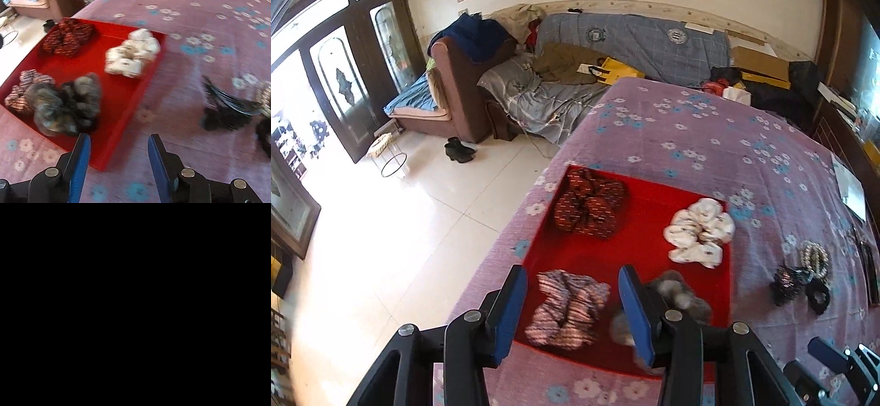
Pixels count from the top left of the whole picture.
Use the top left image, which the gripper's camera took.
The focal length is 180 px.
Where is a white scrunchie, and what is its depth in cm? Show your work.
Location: (133, 53)
Opposite edges: (110, 73), (156, 38)
Span in the image = √((156 − 110)² + (73 − 38)²) = 58 px
Physical span ≈ 8.8 cm
Distance from the camera = focal length × physical span ÷ span in the image = 180 × 8.8 ÷ 58 = 27.3 cm
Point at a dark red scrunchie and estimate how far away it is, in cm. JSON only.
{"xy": [67, 39], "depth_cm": 32.4}
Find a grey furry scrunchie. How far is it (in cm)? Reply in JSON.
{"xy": [69, 103], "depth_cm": 22.0}
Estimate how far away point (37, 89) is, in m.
0.22
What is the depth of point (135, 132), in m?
0.23
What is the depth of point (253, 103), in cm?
19.8
